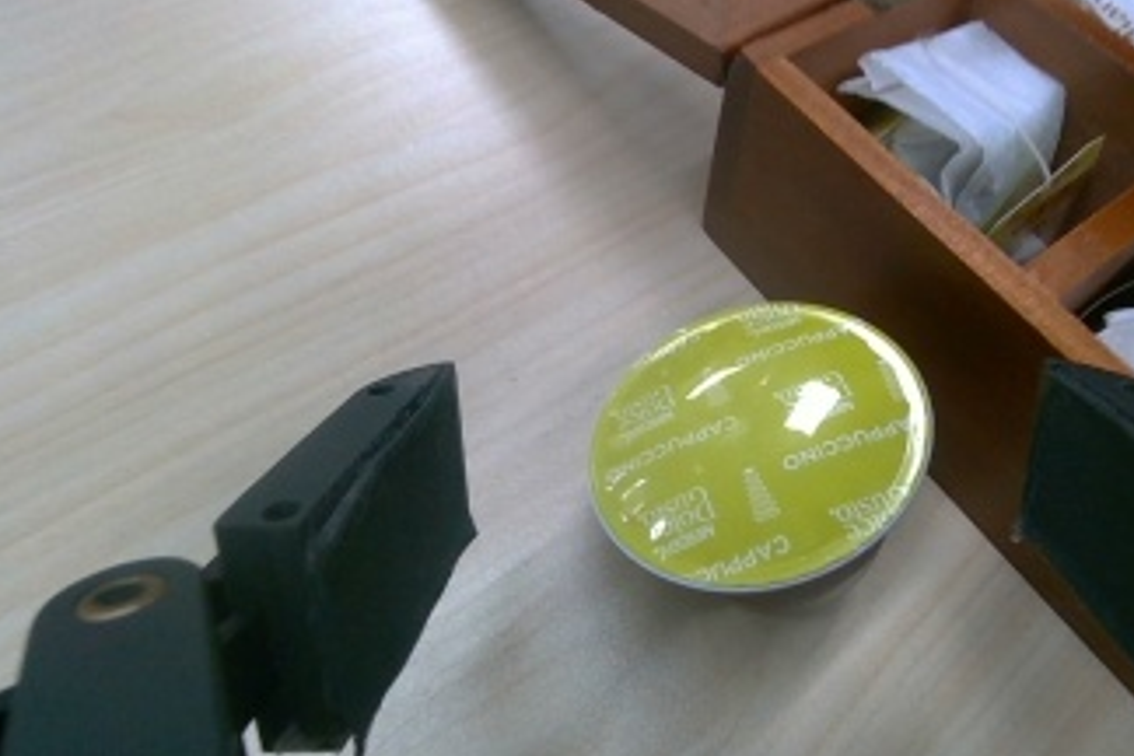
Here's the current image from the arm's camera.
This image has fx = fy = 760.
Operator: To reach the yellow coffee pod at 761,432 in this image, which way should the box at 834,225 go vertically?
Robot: down
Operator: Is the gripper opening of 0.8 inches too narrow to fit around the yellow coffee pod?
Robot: Yep
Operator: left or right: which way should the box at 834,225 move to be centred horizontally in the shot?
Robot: left
